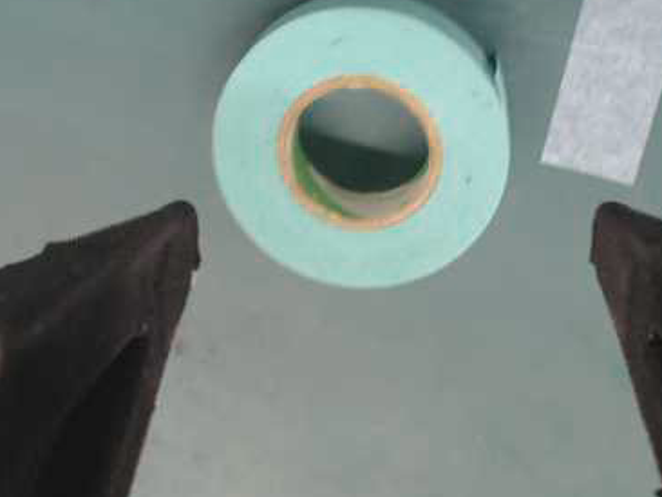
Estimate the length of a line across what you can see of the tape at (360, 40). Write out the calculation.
True size ≈ 5.2 cm
Opposite edges: (214, 140), (507, 140)
Size in pixels = 507 − 214 = 293 px
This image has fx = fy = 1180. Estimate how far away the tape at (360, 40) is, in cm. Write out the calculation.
Distance from the camera = focal length × true size / size in pixels = 1180 × 5.2 / 293 = 20.9 cm
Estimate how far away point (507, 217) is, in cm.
22.2
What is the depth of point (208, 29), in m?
0.214
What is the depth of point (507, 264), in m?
0.225
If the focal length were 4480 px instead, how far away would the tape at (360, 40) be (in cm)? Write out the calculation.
Distance from the camera = focal length × true size / size in pixels = 4480 × 5.2 / 293 = 79.5 cm
